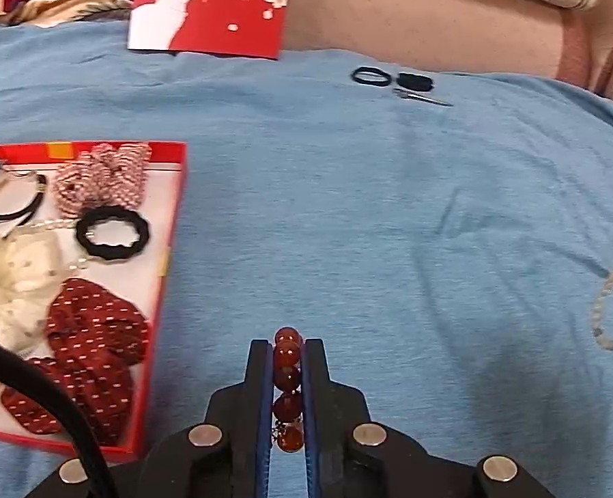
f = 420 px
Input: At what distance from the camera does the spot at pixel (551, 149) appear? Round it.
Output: 0.49 m
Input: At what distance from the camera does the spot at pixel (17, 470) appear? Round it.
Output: 0.17 m
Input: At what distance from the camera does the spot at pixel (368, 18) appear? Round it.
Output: 0.63 m
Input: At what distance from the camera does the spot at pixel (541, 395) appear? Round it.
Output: 0.25 m
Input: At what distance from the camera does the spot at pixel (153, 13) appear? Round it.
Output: 0.52 m
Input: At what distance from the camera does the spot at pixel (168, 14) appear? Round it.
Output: 0.53 m
